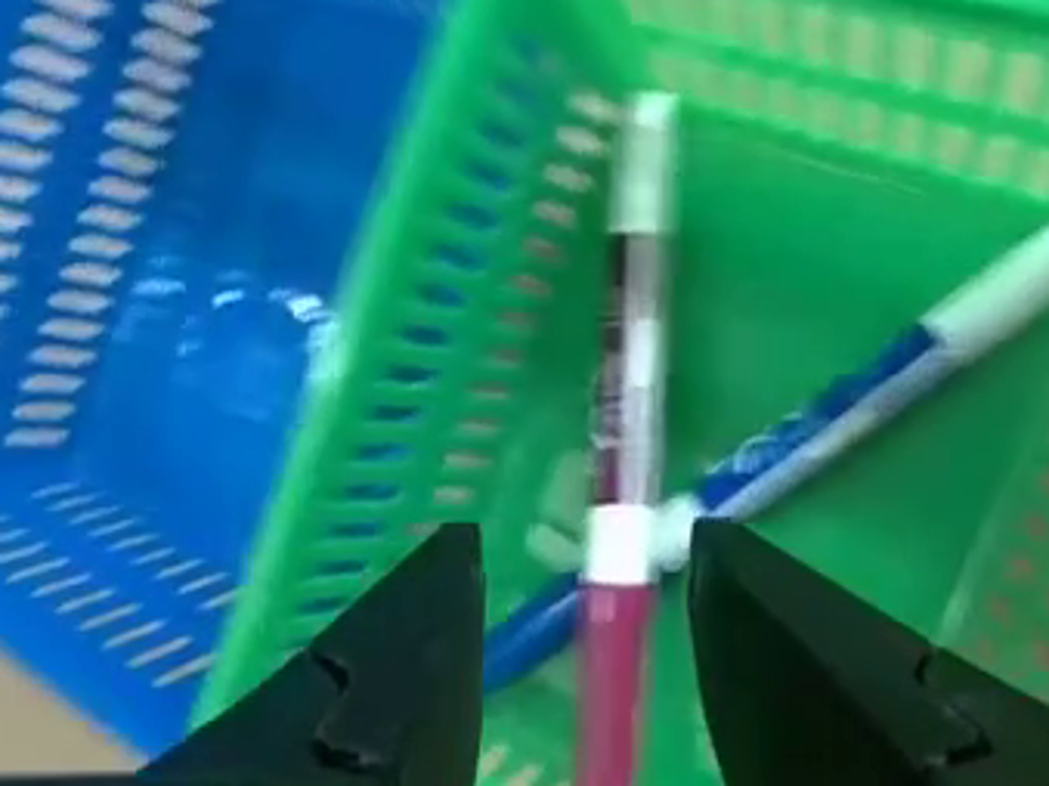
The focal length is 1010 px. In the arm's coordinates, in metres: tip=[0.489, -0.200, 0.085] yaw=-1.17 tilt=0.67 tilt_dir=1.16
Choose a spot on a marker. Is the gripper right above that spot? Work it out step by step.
Marker: at (617, 601)
Going straight down, the gripper lands at: (779, 540)
Gap right in the picture ~ -0.022 m
Gap up in the picture ~ -0.010 m
Picture right, in the arm's axes = (cos(yaw), sin(yaw)) = (cos(-1.17), sin(-1.17)) = (0.390, -0.921)
Picture up, in the arm's axes = (-sin(yaw), cos(yaw)) = (0.921, 0.390)
Move = gap right * picture right + gap up * picture up = -0.022 * (0.390, -0.921) + (-0.010) * (0.921, 0.390) = (-0.018, 0.016) m
Target = tip + move = (0.489, -0.200) + (-0.018, 0.016) = (0.471, -0.184) m
Distance to move = sqrt((-0.018)**2 + 0.016**2) = 0.024 m
Lined up (within 0.02 m)? 0.024 >= 0.02, so no
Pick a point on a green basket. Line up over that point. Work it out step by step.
Green basket: at (926, 97)
Going straight down, the gripper lands at: (779, 540)
Gap right in the picture ~ 0.031 m
Gap up in the picture ~ 0.065 m
Picture right, in the arm's axes = (cos(yaw), sin(yaw)) = (cos(-1.17), sin(-1.17)) = (0.390, -0.921)
Picture up, in the arm's axes = (-sin(yaw), cos(yaw)) = (0.921, 0.390)
Move = gap right * picture right + gap up * picture up = 0.031 * (0.390, -0.921) + 0.065 * (0.921, 0.390) = (0.072, -0.003) m
Target = tip + move = (0.489, -0.200) + (0.072, -0.003) = (0.561, -0.203) m
Distance to move = sqrt(0.072**2 + (-0.003)**2) = 0.072 m
Already lined up (within 0.02 m)? 0.072 >= 0.02, so no
